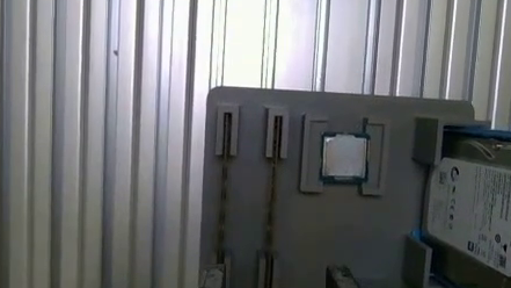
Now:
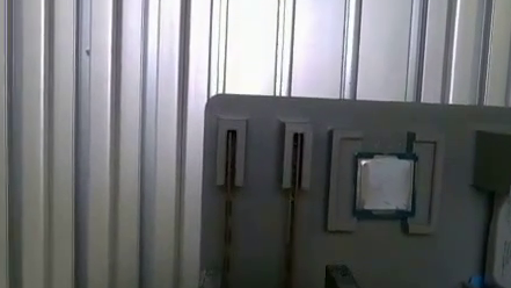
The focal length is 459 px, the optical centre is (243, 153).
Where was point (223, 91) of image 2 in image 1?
[221, 84]
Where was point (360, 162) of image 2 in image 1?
[326, 139]
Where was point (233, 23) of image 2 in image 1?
[229, 32]
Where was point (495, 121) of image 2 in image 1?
[430, 109]
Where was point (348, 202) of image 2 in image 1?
[316, 170]
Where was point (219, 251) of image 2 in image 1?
[217, 208]
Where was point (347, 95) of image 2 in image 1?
[317, 88]
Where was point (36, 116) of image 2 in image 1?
[74, 102]
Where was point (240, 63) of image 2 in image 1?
[234, 62]
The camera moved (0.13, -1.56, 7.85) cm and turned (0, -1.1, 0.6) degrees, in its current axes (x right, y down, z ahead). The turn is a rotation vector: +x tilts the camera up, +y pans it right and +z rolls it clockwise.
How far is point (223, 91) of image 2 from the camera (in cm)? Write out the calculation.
In image 1: (221, 84)
Lens distortion: small
Without the rotation = (221, 84) rotated by (0, 1.1, -0.6) degrees = (229, 84)
Shift in y = 84 - 91 = -7 px, too small to triangulate
Estimated depth ≈ 27.0 cm
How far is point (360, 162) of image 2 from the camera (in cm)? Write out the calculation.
In image 1: (326, 139)
Lens distortion: small
Without the rotation = (326, 139) rotated by (0, 1.1, -0.6) degrees = (335, 138)
Shift in x = 335 - 360 = -25 px
Pixels from centre = 335 - 243 = 92 px
Depth = (focal length * move right - pixels from centre * move ahead) / shift = (459 * 0.13 - 92 * 7.85) / (-25) = (59.67 - 722.2) / (-25) = -662.53 / (-25) = 26.5 cm
